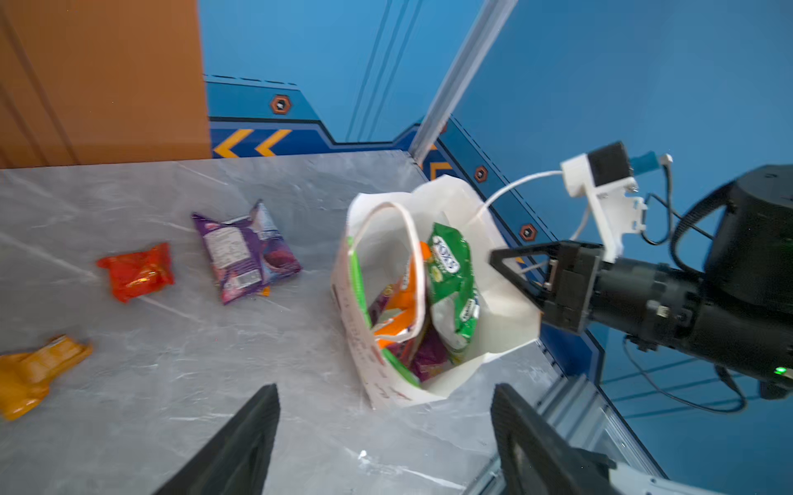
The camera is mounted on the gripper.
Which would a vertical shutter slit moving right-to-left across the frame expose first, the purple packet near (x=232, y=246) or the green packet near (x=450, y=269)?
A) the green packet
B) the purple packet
A) the green packet
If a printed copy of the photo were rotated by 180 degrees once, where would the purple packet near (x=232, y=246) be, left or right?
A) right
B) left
A) right
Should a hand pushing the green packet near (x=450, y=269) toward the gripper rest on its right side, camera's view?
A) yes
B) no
A) yes
